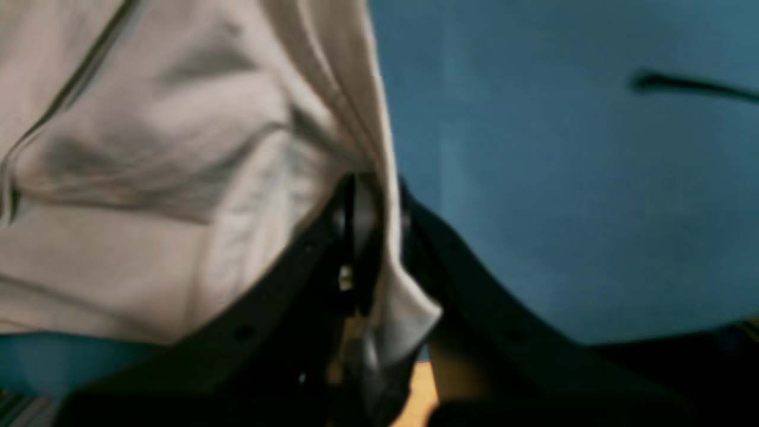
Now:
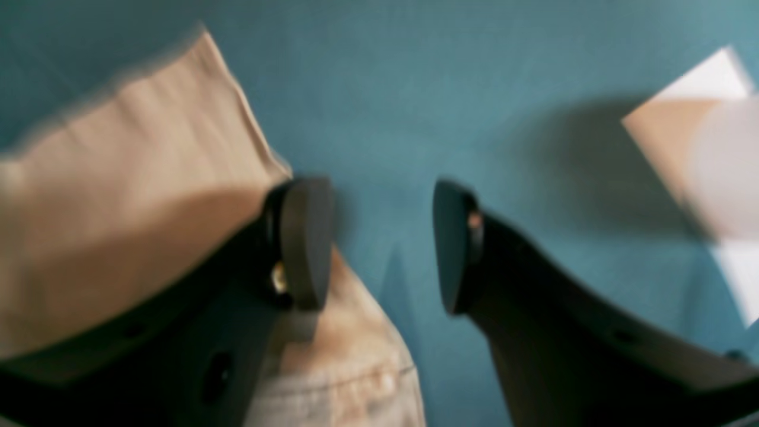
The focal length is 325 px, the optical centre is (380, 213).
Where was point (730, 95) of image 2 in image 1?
out of view
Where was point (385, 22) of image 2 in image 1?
out of view
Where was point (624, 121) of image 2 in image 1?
out of view
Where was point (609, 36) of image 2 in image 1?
out of view
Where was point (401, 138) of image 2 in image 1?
out of view
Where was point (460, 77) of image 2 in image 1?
out of view
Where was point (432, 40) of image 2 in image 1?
out of view
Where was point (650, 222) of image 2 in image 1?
out of view
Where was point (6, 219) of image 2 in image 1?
out of view
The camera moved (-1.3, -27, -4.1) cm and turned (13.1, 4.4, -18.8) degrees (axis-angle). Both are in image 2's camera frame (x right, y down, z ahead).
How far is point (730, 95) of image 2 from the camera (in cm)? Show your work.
In image 1: out of view, so can't triangulate
Estimated depth: about 16.4 cm
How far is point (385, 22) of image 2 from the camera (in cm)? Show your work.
In image 1: out of view, so can't triangulate
Estimated depth: about 15.6 cm
